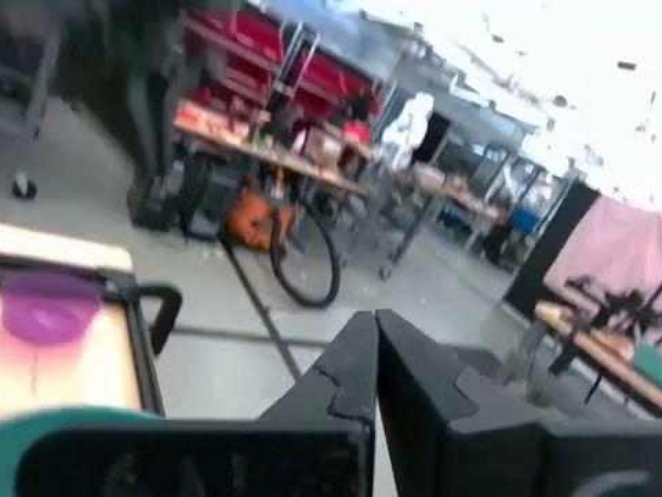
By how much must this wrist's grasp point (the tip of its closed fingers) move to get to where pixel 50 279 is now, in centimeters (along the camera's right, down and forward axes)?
(-40.7, 2.5, 51.4)

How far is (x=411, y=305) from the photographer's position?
3.939m

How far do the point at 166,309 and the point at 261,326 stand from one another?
1803 millimetres

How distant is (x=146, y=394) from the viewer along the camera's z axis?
1.837 ft

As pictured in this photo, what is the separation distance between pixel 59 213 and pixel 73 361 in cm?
237.7

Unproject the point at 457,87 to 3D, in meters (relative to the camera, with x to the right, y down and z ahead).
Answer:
(1.479, -1.885, 5.248)

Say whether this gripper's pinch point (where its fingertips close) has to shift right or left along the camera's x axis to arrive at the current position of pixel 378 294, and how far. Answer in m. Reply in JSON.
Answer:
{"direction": "right", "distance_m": 0.394}

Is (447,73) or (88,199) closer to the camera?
(88,199)

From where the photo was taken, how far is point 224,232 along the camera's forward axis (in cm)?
334.0

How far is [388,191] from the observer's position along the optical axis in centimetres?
390.9

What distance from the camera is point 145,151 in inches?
11.10

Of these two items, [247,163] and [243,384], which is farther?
[247,163]

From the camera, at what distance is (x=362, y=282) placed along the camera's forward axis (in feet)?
12.786

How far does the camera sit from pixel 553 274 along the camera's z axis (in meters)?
4.561

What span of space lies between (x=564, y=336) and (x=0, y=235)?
8.084 ft

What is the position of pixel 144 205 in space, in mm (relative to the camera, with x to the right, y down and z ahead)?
(-1215, -282, 2882)

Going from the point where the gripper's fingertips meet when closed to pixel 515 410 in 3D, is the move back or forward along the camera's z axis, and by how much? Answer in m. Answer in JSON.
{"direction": "back", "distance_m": 0.050}

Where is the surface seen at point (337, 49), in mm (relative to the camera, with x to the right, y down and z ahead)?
(64, -2152, 4822)

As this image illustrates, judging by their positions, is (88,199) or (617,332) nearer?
(617,332)

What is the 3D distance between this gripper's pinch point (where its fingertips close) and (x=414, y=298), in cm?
409.2

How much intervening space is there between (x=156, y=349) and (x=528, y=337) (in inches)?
89.26

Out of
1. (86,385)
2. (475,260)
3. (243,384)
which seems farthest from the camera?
(475,260)

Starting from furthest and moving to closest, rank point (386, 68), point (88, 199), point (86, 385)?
point (386, 68), point (88, 199), point (86, 385)

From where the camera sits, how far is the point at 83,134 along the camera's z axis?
12.875ft

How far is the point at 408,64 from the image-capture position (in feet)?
17.014

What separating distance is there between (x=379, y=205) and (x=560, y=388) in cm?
208.8

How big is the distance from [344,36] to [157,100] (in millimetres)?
5050
